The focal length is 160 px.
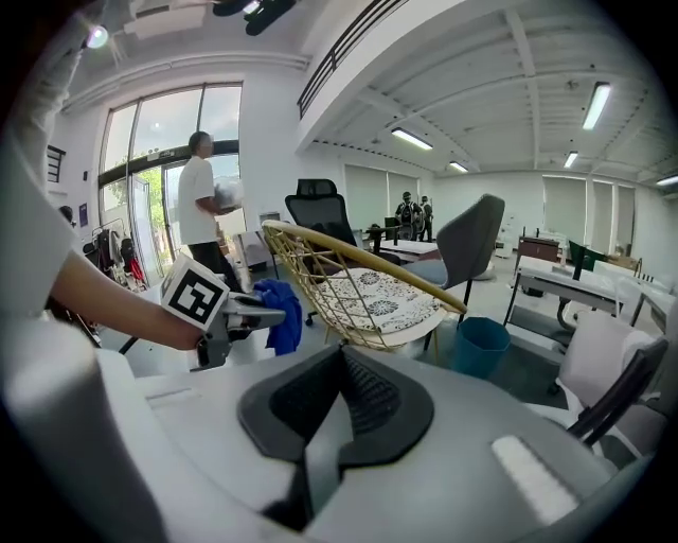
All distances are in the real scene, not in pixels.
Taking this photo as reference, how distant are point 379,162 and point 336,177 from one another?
61.54 inches

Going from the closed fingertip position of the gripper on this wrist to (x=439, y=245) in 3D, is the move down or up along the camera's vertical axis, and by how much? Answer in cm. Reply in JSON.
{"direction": "up", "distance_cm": 14.7}

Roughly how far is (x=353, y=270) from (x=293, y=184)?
327.4 cm

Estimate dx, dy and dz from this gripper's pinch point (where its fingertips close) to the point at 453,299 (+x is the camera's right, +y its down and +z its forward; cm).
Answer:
(16.7, -1.0, 9.1)

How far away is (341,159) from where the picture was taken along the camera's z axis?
354.9cm

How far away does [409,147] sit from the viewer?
3.386 meters

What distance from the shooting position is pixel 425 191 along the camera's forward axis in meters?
5.341

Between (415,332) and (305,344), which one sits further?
(305,344)

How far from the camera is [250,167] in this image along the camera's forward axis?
8.731 feet

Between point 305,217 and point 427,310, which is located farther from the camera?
point 305,217

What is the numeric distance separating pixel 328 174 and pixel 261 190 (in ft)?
5.293

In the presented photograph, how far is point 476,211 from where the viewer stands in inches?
17.99

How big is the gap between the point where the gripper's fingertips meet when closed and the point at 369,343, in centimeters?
24.5

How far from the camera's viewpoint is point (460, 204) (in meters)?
4.572

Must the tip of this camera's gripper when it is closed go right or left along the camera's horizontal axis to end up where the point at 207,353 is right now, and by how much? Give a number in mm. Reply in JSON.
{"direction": "left", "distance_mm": 185}

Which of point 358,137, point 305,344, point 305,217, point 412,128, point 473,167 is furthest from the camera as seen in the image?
point 473,167

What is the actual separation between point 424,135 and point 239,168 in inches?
153.63

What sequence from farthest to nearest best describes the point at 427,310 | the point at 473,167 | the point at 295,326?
1. the point at 473,167
2. the point at 427,310
3. the point at 295,326

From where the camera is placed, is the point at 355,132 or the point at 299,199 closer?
the point at 299,199

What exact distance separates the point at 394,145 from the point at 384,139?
49.3 cm

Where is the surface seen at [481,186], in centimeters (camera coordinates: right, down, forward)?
(453.5, -267.5, 382.9)

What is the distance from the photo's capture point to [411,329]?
331mm

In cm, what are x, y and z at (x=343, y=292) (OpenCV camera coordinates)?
(1.0, 8.6, 59.0)

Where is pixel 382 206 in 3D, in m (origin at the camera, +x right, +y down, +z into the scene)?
(1.287, -1.922, 4.638)

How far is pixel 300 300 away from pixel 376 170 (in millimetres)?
4396

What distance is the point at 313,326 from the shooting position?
117.2 centimetres

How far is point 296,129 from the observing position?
8.975 feet
